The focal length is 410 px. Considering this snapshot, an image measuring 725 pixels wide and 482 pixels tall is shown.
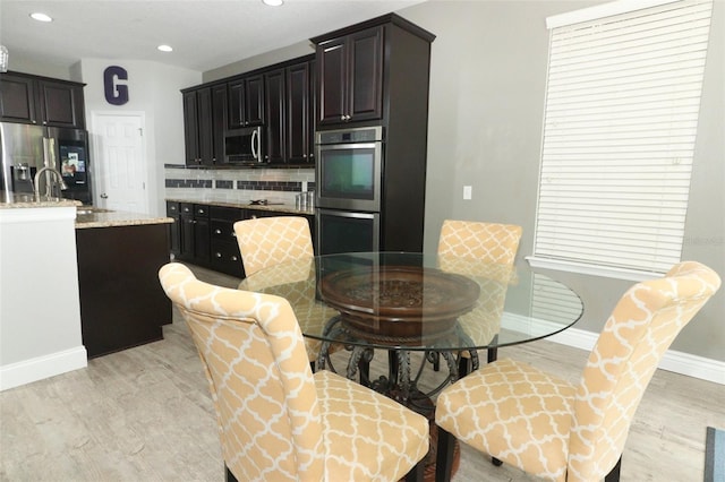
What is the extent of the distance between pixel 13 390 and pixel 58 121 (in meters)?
4.23

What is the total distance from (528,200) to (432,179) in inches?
31.9

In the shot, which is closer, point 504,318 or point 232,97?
point 504,318

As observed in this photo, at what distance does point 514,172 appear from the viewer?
3.07 metres

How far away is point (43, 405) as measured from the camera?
2082mm

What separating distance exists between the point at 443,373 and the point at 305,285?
3.98ft

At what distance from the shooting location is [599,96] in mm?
2713

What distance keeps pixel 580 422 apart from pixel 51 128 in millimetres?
6135

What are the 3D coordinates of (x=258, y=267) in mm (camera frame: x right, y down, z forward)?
(-554, 142, 2178)

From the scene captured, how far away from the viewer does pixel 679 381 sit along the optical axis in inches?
96.7

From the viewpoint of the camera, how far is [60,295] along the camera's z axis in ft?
7.93

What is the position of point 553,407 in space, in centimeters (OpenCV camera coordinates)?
(57, 50, 122)

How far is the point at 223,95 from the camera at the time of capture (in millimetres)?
5031

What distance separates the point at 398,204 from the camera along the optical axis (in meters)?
3.26

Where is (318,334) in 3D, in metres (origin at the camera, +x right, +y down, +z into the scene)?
(-0.14, 0.29, 1.27)

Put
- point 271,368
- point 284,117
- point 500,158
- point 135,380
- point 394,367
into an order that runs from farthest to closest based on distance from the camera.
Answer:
point 284,117 > point 500,158 > point 135,380 > point 394,367 > point 271,368

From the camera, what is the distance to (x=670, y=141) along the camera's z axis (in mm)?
2488

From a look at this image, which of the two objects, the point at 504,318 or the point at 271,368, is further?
the point at 504,318

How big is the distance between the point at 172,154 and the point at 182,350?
12.8ft

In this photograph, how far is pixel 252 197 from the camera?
17.8 ft

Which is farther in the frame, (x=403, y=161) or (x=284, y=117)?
(x=284, y=117)

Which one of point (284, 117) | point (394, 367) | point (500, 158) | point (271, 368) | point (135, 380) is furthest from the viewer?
point (284, 117)

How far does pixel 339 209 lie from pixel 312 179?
136 centimetres
